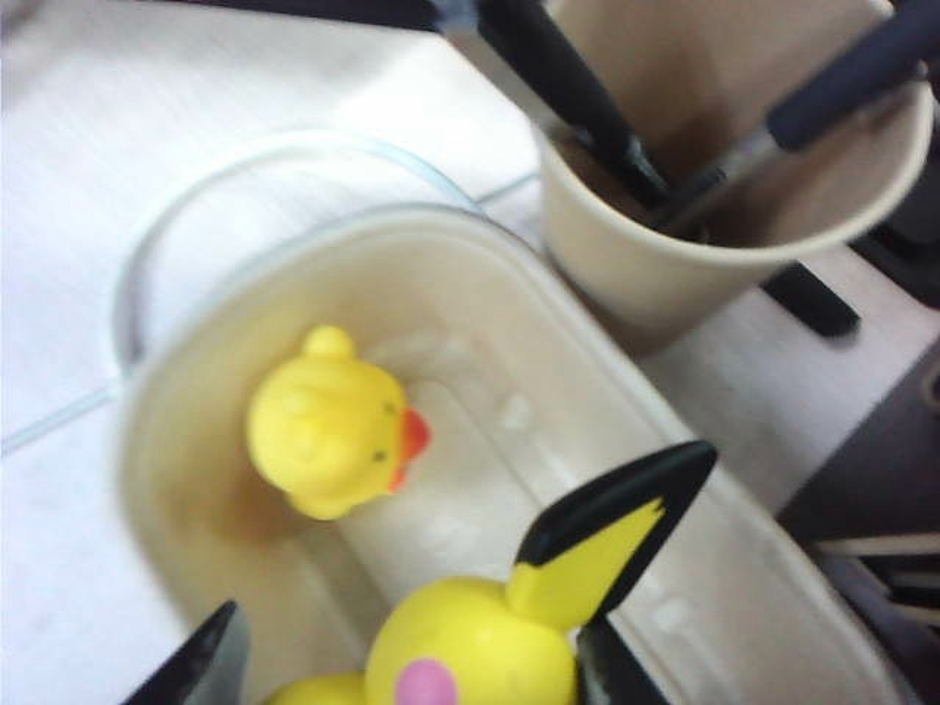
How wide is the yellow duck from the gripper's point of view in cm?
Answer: approx. 4.2 cm
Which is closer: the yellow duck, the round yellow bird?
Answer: the round yellow bird
